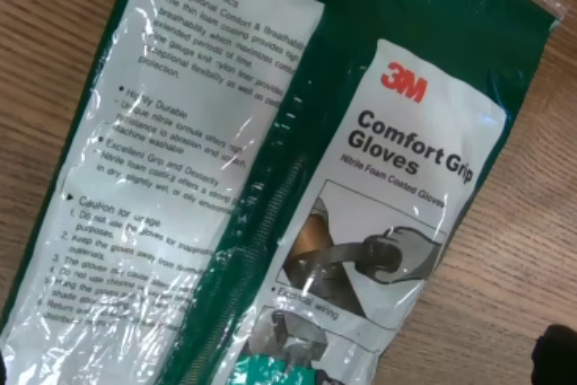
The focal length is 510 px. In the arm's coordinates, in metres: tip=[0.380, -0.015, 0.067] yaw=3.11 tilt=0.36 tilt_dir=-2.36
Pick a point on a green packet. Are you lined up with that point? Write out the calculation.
Green packet: at (327, 32)
Spot straight below the gripper: (211, 245)
Offset right in the image ≈ 0.035 m
Offset up in the image ≈ 0.064 m
Image right, in the arm's axes = (cos(yaw), sin(yaw)) = (cos(3.11), sin(3.11)) = (-1.000, 0.032)
Image up, in the arm's axes = (-sin(yaw), cos(yaw)) = (-0.032, -1.000)
Move = offset right × image right + offset up × image up = 0.035 × (-1.000, 0.032) + 0.064 × (-0.032, -1.000) = (-0.037, -0.063) m
New position = tip + move = (0.380, -0.015) + (-0.037, -0.063) = (0.343, -0.078) m
Distance to move = √((-0.037)² + (-0.063)²) = 0.073 m
Lined up (within 0.02 m)? 0.073 ≥ 0.02, so no
